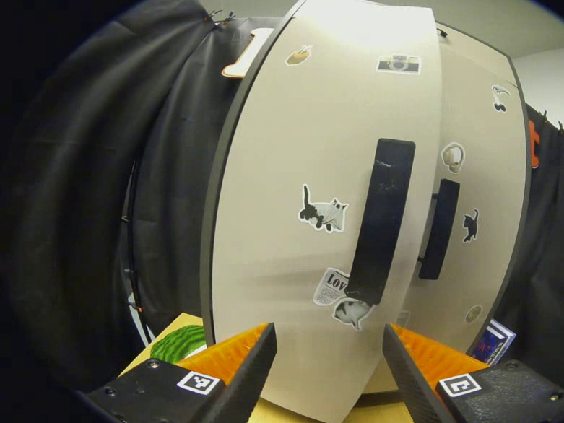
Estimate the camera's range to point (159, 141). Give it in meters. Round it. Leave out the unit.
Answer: 0.64
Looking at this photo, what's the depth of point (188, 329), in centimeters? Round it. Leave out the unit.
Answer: 48
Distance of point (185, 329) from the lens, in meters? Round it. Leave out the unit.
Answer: 0.47
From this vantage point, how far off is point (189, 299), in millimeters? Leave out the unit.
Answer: 698
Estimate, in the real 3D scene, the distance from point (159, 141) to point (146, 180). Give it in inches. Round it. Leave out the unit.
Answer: 5
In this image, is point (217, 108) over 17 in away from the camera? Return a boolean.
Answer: true
